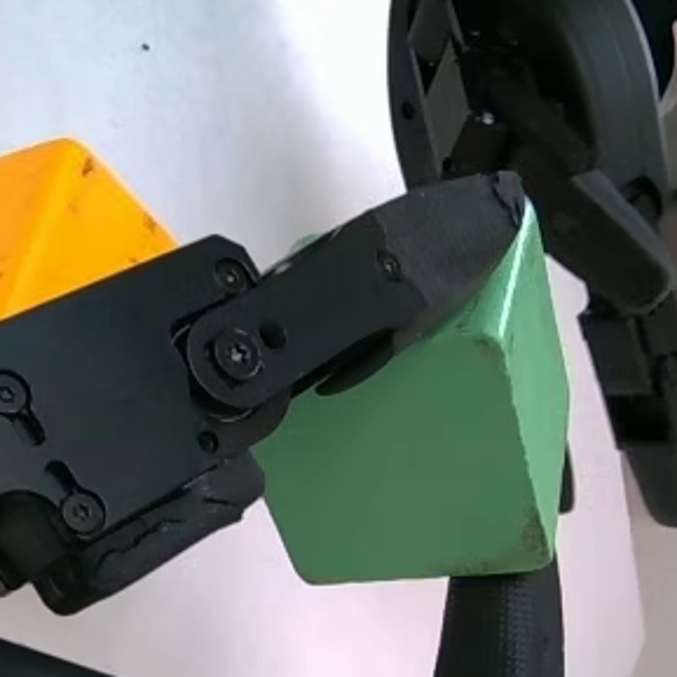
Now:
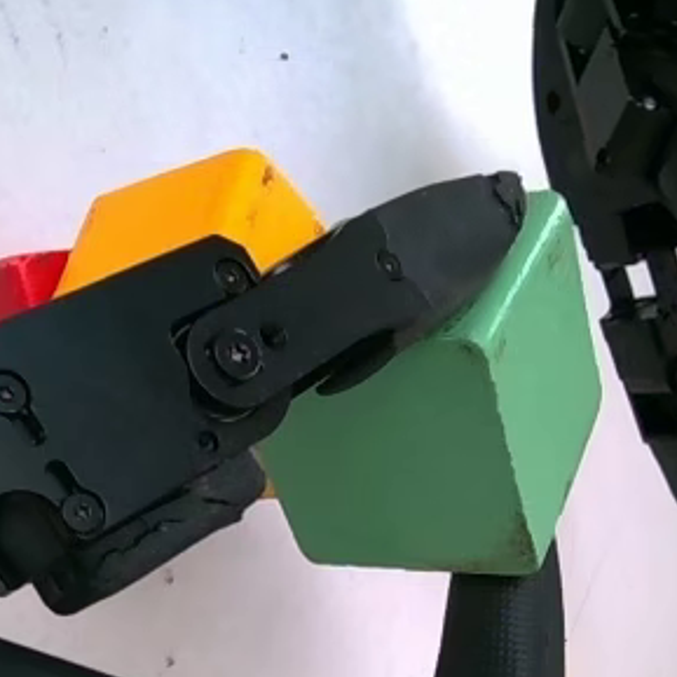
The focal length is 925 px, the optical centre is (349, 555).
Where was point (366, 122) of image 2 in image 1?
[232, 117]
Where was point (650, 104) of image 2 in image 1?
[488, 118]
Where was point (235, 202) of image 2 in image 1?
[56, 192]
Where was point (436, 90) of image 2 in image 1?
[305, 87]
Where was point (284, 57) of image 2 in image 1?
[144, 47]
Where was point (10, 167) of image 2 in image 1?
out of view
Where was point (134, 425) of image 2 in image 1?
on the gripper
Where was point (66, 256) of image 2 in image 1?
out of view
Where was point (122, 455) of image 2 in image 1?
on the gripper
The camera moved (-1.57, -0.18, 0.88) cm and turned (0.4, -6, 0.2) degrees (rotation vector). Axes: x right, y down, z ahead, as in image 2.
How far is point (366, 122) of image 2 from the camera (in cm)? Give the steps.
In image 1: (232, 117)
Lens distortion: small
Without the rotation = (232, 117) rotated by (-0.4, 6, -0.2) degrees = (328, 128)
Shift in x = 328 − 366 = -38 px
Pixels from centre = 328 − 349 = -21 px
Depth = (focal length × move right − pixels from centre × move ahead) ÷ shift = (925 × (-1.57) − (-21) × 0.88) ÷ (-38) = (-1452.25 − (-18.48)) ÷ (-38) = -1433.77 ÷ (-38) = 37.7 cm
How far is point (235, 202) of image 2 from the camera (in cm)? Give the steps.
In image 1: (56, 192)
Lens distortion: small
Without the rotation = (56, 192) rotated by (-0.4, 6, -0.2) degrees = (159, 210)
Shift in x = 159 − 235 = -76 px
Pixels from centre = 159 − 349 = -190 px
Depth = (focal length × move right − pixels from centre × move ahead) ÷ shift = (925 × (-1.57) − (-190) × 0.88) ÷ (-76) = (-1452.25 − (-167.2)) ÷ (-76) = -1285.05 ÷ (-76) = 16.9 cm
